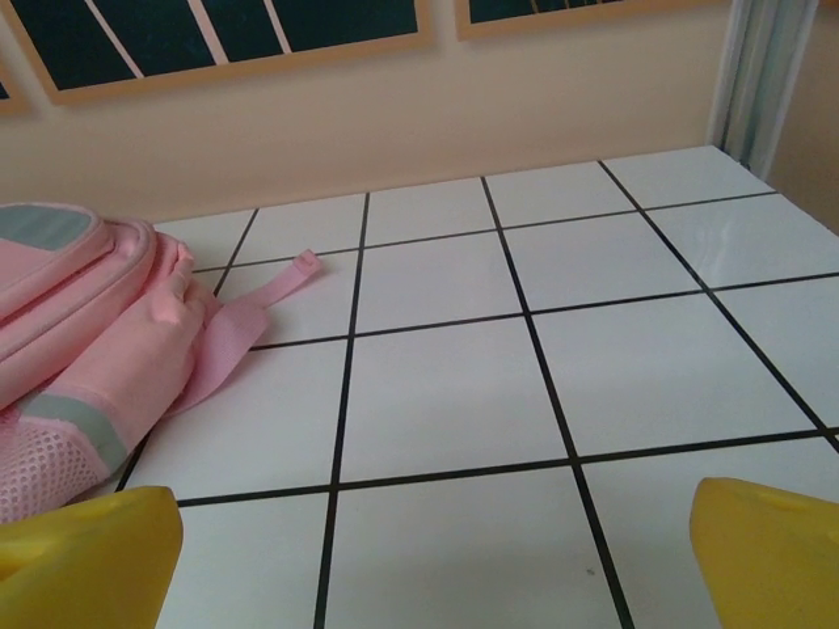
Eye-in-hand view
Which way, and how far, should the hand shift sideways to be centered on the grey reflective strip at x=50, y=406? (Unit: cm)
Something like 15.0 cm left.
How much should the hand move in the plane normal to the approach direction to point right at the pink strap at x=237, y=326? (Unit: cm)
You'd move 9.9 cm left and 5.3 cm down.
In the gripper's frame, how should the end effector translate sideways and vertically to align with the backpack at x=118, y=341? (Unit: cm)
Move 13.7 cm left and 3.9 cm down.
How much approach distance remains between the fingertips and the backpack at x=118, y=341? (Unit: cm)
13.3 cm along the approach axis.
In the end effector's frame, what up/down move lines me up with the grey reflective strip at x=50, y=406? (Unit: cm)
Move the gripper 5.1 cm down.
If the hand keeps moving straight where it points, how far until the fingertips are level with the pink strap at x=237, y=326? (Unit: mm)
About 176 mm, forward only.
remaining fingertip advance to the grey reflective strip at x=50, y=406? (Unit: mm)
100 mm ahead.
